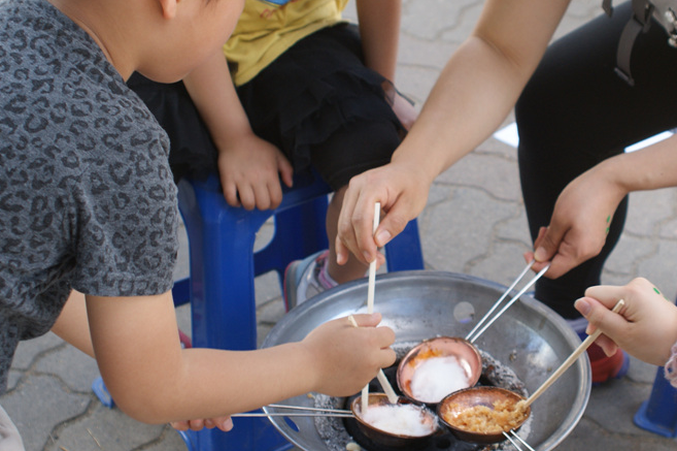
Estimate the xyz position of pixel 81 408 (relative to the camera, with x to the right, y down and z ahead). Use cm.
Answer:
(-47, 33, 197)

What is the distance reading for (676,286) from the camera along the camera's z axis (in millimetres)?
2220

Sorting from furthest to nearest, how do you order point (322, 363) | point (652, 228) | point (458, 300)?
point (652, 228), point (458, 300), point (322, 363)

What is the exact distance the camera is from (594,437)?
1.89 metres

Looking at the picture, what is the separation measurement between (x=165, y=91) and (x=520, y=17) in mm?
567

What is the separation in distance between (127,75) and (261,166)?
0.46 meters

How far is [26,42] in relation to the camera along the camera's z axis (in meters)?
0.97

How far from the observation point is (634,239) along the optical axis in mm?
2384

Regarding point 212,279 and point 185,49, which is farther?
point 212,279

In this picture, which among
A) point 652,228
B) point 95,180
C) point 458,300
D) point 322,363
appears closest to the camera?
point 95,180

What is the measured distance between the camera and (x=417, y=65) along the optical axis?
9.86ft

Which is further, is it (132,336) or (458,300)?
(458,300)

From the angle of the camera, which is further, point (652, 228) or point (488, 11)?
point (652, 228)

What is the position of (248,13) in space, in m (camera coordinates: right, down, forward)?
(-0.15, -0.35, 1.68)

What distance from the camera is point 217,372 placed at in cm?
111

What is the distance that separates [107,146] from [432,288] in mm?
581

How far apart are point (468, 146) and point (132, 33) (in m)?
0.68

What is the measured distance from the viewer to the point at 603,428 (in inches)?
75.0

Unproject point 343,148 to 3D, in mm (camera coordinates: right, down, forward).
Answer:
(8, -118, 1550)

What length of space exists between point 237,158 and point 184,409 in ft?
1.70

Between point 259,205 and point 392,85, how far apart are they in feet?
1.28

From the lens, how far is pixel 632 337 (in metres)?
1.24

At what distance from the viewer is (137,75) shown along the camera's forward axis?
5.54 ft
